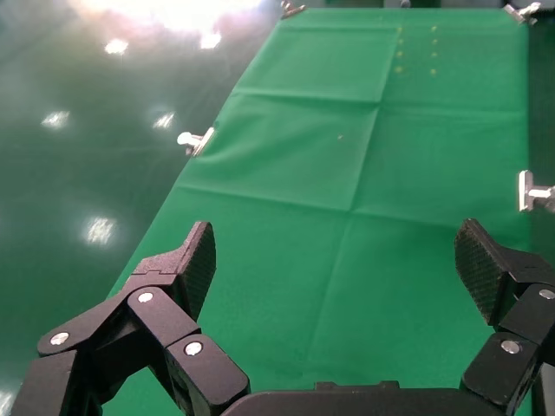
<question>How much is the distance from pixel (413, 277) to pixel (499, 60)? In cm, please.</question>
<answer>It's about 51.2 cm.</answer>
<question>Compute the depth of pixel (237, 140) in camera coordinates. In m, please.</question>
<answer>0.726 m from the camera.</answer>
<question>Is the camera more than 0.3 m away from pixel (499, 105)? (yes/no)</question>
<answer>yes</answer>
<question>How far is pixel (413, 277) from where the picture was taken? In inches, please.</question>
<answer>The camera is 20.3 in from pixel (413, 277).</answer>
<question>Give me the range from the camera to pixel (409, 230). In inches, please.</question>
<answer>About 21.9 in from the camera.</answer>
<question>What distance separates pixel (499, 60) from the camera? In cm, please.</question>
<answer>Approximately 71.9 cm.</answer>
